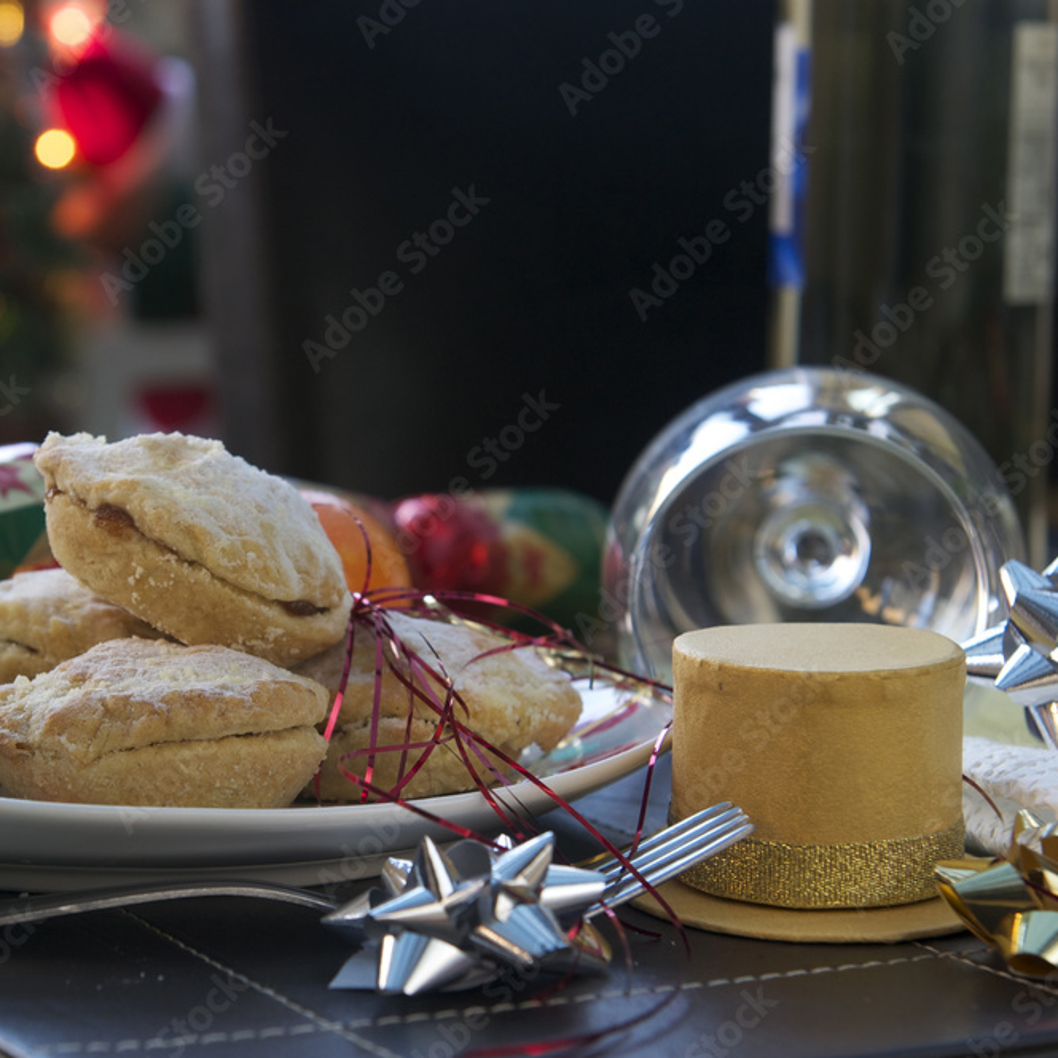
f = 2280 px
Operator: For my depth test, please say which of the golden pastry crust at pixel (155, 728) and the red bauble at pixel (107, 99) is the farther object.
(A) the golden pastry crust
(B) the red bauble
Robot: B
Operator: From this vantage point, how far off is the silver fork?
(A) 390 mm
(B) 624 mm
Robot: A
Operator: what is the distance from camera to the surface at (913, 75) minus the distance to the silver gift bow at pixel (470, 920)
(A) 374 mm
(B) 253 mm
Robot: B
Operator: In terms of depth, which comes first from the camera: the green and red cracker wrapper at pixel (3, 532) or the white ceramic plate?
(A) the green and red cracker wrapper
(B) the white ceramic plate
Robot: B
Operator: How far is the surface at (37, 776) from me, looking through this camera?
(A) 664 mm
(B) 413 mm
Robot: B
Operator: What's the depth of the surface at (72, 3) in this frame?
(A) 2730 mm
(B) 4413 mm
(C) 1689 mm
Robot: C
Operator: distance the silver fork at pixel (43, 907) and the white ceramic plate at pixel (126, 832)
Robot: 19 mm
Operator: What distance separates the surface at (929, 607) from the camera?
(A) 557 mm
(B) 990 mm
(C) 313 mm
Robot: A
